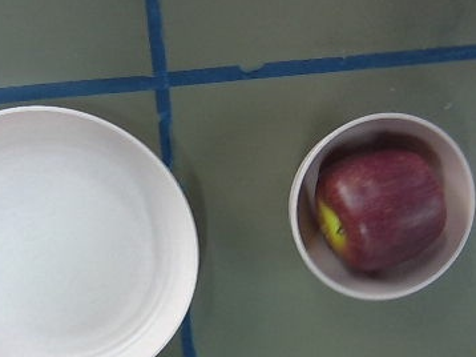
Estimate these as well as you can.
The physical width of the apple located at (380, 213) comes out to eight centimetres.
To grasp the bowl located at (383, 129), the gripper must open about twelve centimetres.
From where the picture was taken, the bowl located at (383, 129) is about forty-one centimetres away.
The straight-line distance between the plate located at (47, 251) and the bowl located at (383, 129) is twenty-four centimetres.
